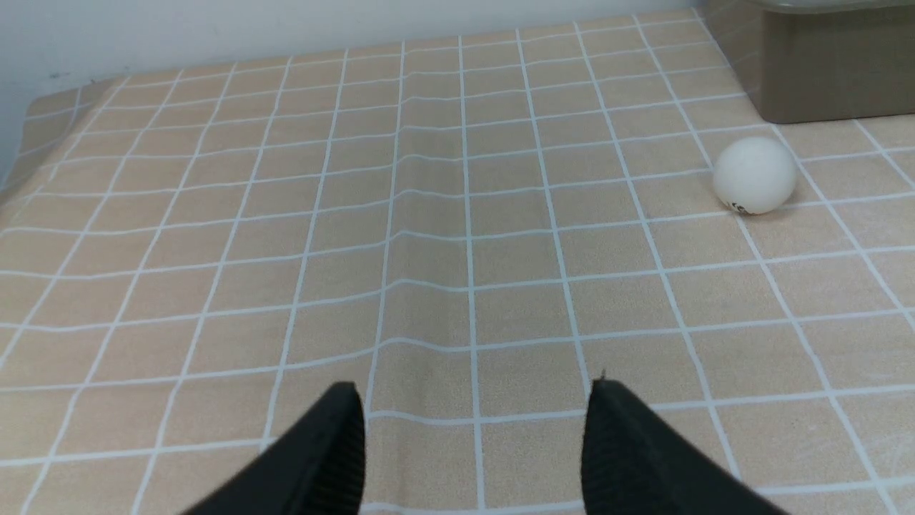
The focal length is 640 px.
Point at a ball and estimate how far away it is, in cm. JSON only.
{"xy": [754, 179], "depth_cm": 32.5}
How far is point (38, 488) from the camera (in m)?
0.272
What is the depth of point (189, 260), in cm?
37.2
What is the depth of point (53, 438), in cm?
29.0
